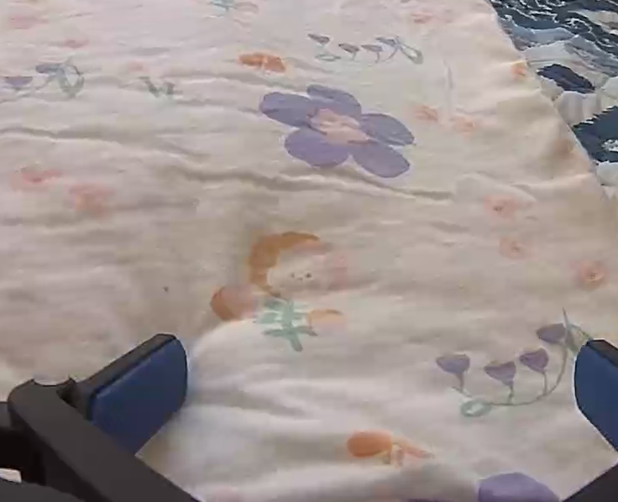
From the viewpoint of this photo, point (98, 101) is 0.193 metres away.
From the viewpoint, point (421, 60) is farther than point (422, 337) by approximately 0.099 metres.
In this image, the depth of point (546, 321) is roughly 0.181 metres.
